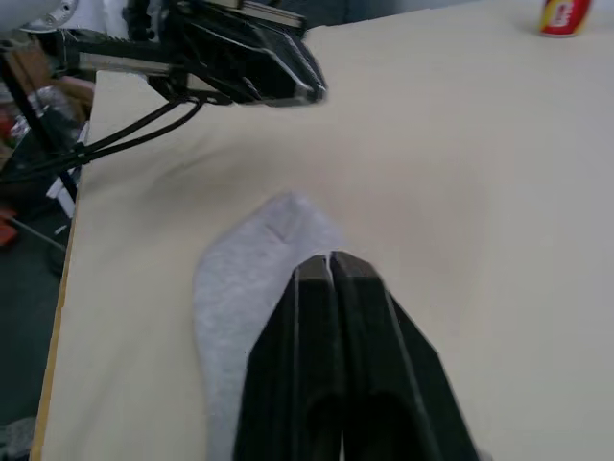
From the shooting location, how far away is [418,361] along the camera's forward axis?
63 mm

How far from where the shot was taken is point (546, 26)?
1.495 ft

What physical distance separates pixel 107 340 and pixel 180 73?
12.6 cm

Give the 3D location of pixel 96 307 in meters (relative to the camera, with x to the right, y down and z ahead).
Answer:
(-0.105, 0.040, 0.189)

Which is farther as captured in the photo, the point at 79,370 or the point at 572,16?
the point at 572,16

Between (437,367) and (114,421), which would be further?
(114,421)

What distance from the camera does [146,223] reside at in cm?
23.9

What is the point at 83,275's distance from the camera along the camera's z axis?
20.8cm

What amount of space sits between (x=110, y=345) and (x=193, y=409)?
0.055 m

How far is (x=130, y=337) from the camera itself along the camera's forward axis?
172mm

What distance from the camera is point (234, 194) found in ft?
0.825

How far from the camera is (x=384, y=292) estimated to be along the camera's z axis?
0.245 feet

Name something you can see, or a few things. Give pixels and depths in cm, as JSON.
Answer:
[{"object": "socks", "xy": [239, 289], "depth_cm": 17.0}]

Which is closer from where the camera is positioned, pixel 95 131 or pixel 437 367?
pixel 437 367

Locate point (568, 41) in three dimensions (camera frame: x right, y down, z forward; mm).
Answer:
(297, -211, 427)

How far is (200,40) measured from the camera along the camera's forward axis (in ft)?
0.497

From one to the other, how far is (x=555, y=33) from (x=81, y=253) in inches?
21.47

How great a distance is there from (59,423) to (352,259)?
0.136 m
